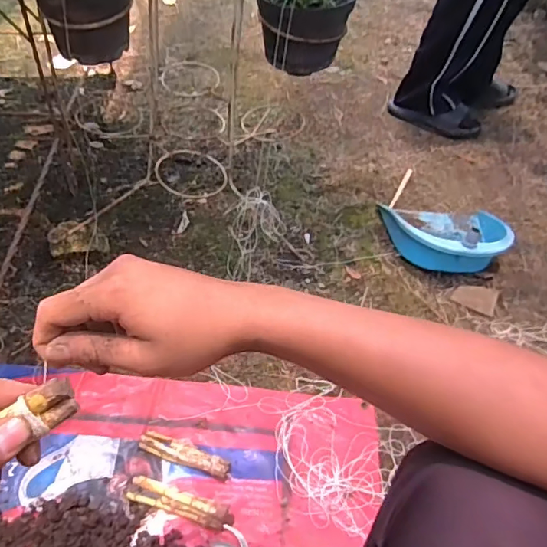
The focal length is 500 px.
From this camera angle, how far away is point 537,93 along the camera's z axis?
1.777 m

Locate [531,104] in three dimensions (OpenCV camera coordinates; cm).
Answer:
(81.9, -54.0, 172.3)

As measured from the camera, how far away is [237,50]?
5.473ft

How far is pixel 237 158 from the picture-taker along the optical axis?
4.299 ft

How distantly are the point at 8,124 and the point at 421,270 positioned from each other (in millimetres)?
1134

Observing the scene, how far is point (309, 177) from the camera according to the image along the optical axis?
1.303 metres

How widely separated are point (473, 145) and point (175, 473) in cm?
125.2

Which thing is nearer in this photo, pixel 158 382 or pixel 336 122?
pixel 158 382

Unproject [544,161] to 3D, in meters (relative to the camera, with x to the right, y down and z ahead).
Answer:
(0.747, -0.310, 1.491)

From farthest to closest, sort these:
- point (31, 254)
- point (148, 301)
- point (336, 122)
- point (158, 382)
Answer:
1. point (336, 122)
2. point (31, 254)
3. point (158, 382)
4. point (148, 301)

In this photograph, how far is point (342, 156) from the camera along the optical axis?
4.539ft

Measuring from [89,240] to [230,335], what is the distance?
31.26 inches

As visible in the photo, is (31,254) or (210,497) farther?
(31,254)

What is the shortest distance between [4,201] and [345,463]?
0.921 metres

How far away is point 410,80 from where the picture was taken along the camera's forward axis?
152.1 cm

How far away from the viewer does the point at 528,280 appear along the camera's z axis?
1.115 meters

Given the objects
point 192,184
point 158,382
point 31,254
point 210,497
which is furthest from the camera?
point 192,184

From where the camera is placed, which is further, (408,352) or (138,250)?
(138,250)

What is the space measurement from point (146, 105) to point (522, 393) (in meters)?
1.352

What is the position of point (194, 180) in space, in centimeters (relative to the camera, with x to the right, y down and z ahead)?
(-19.9, -23.0, 124.4)

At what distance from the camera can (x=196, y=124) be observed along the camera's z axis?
4.648ft

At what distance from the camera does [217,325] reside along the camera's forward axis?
302 millimetres

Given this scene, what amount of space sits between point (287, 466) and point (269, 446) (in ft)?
0.137
